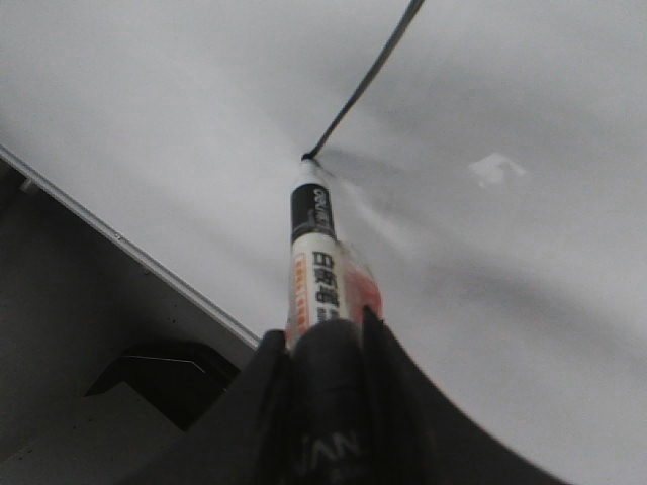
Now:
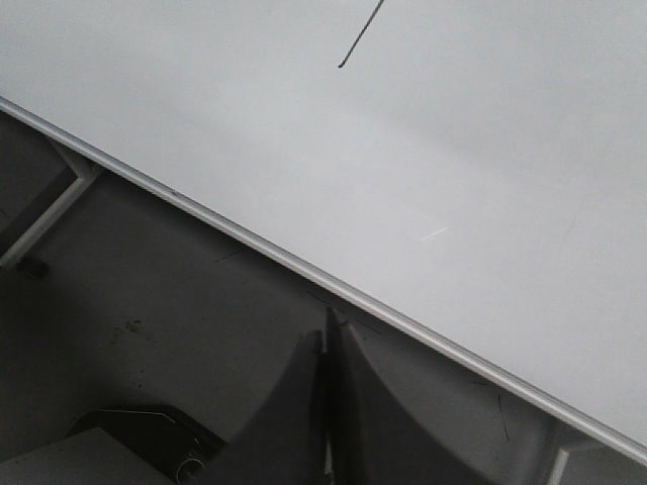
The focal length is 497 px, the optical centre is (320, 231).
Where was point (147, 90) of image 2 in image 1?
[49, 111]
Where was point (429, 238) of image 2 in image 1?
hidden
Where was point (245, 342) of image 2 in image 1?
hidden
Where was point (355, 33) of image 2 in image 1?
[328, 110]
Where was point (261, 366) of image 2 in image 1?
hidden
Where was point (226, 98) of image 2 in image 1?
[149, 150]
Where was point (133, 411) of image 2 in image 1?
[162, 359]
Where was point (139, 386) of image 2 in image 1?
[172, 322]
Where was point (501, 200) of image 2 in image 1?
[590, 421]
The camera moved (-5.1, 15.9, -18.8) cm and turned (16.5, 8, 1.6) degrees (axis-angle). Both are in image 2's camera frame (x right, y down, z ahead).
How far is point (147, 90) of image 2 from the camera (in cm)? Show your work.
Same point in image 1: (49, 111)
Lens distortion: small
Without the rotation = (49, 111) rotated by (-16.5, -8, -1.6) degrees = (-42, 261)
Parallax in x = -42 - 147 = -189 px
Pixels from centre = -42 - 320 = -362 px
Depth = (focal length × move right - pixels from centre × move ahead) / parallax = (497 × (-5.1) - (-362) × (-18.8)) / (-189) = (-2534.7 - 6805.6) / (-189) = -9340.3 / (-189) = 49.4 cm
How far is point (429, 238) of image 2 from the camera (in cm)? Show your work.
Same point in image 1: hidden, so can't triangulate
Estimated depth ≈ 42.3 cm
